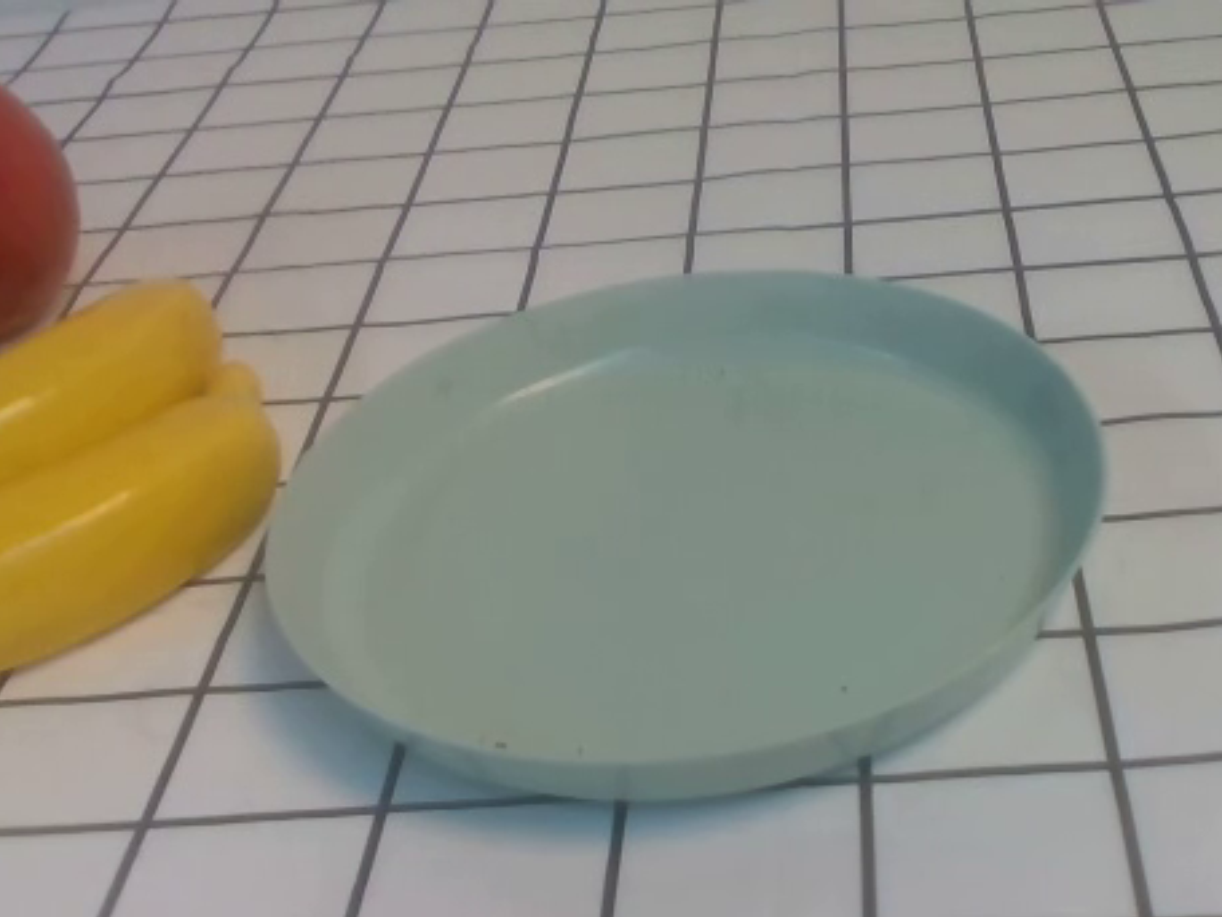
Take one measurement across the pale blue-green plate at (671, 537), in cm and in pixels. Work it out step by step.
Physical size ~ 18.7 cm
Edges: (270, 583), (1098, 491)
Size in the image = sqrt((1098 - 270)**2 + (583 - 491)**2) = 833 px
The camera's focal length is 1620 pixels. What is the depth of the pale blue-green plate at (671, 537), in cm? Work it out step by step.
Depth = focal length * physical size / size in the image = 1620 * 18.7 / 833 = 36.4 cm
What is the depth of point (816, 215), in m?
0.522
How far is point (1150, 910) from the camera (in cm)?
29.1
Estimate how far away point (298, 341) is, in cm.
48.9
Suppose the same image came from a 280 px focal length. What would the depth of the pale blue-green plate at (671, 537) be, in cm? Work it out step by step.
Depth = focal length * physical size / size in the image = 280 * 18.7 / 833 = 6.3 cm
